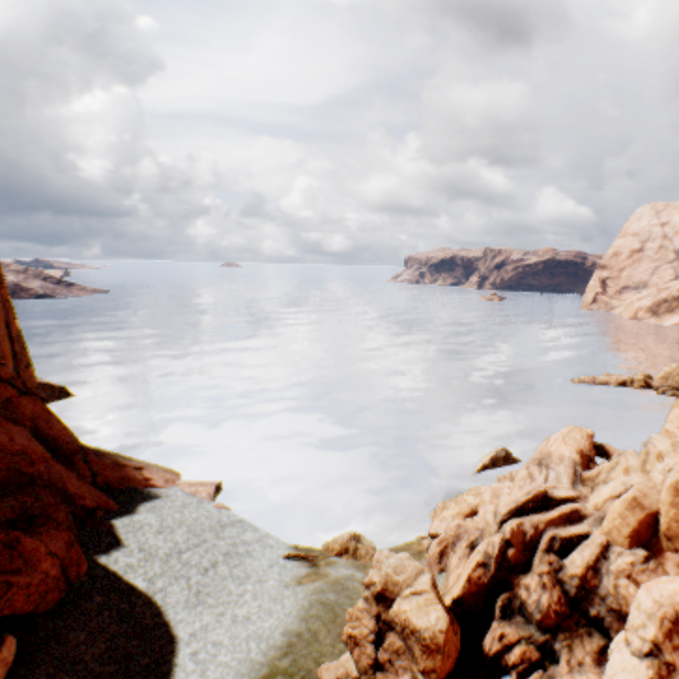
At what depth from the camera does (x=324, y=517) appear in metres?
30.4

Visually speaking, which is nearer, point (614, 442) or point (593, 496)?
point (593, 496)

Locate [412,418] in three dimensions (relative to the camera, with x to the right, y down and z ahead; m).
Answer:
(5.95, 5.88, 47.19)

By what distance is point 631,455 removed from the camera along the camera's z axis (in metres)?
19.6

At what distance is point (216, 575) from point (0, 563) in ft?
22.6

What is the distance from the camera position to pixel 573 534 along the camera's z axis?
18.4 meters

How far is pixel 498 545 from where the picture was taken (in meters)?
18.7

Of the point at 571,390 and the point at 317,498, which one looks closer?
the point at 317,498

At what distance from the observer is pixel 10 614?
1851cm

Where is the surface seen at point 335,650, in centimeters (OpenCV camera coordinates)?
(8, 896, 1907)

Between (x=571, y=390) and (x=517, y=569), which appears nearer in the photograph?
(x=517, y=569)

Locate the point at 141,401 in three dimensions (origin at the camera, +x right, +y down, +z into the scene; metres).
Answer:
(-15.80, 4.68, 52.68)

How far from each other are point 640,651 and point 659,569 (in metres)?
6.13

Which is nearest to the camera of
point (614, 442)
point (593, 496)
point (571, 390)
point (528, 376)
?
point (593, 496)

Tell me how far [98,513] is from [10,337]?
14.5 metres

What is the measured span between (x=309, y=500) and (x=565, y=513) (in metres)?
16.1

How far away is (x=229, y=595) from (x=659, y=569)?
13706 millimetres

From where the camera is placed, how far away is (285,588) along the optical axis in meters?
22.7

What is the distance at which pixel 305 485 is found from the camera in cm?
3436

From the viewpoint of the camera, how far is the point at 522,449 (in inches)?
1554

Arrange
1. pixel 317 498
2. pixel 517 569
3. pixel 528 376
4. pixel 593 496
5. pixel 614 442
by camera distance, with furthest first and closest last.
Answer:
pixel 528 376 > pixel 614 442 > pixel 317 498 > pixel 593 496 > pixel 517 569

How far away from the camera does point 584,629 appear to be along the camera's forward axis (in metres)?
17.3

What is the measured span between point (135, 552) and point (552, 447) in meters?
15.6
